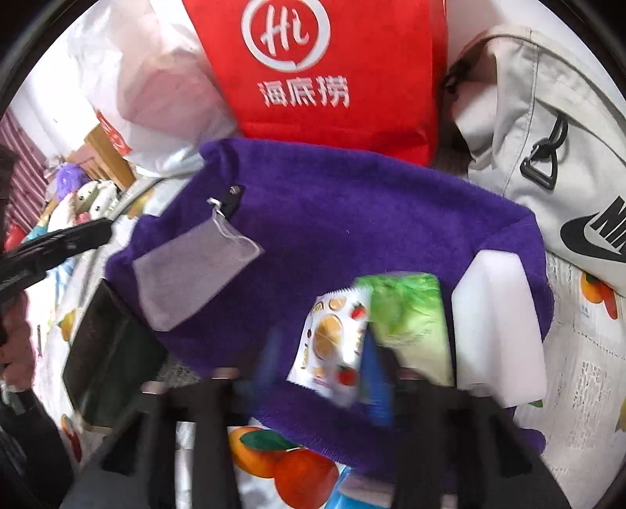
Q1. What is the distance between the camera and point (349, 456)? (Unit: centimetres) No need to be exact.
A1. Roughly 9 cm

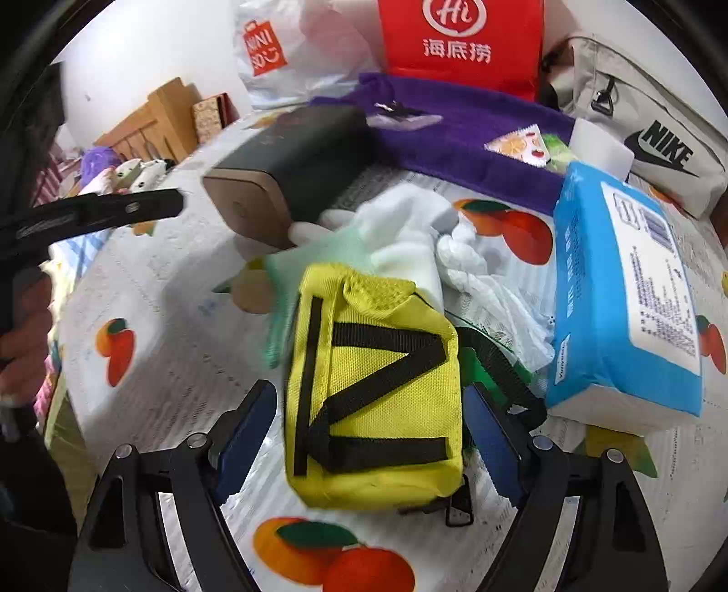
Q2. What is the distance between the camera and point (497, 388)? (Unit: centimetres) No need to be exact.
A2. Roughly 10 cm

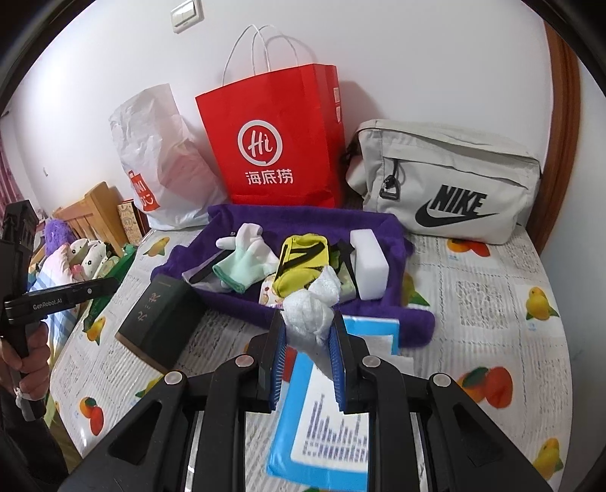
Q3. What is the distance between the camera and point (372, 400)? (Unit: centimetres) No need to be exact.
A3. Roughly 6 cm

